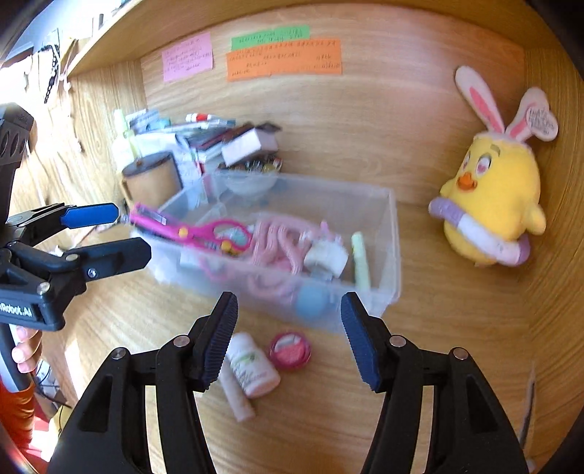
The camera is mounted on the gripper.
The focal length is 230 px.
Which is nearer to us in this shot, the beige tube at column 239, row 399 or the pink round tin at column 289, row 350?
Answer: beige tube
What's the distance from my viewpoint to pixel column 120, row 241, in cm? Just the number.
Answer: 9.7
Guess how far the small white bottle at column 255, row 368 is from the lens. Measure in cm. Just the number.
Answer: 14.6
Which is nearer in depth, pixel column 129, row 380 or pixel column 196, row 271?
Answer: pixel column 129, row 380
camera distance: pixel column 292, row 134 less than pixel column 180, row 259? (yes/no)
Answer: No.
